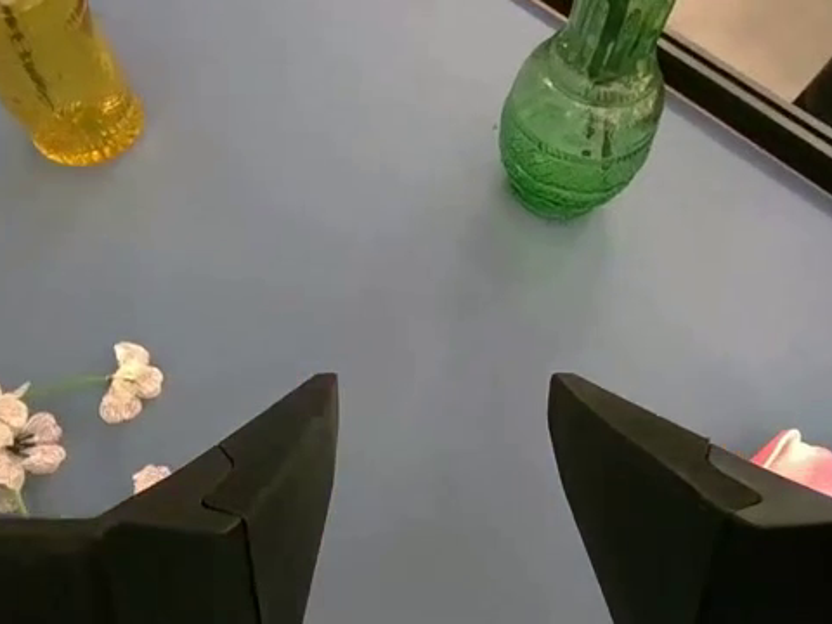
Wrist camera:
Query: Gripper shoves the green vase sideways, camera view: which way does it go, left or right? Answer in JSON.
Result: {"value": "right"}
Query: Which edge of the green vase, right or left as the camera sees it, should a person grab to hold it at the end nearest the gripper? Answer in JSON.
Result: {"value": "left"}
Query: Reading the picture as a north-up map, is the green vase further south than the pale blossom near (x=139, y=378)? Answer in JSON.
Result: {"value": "no"}
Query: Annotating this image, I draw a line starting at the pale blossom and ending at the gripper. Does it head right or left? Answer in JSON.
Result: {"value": "right"}
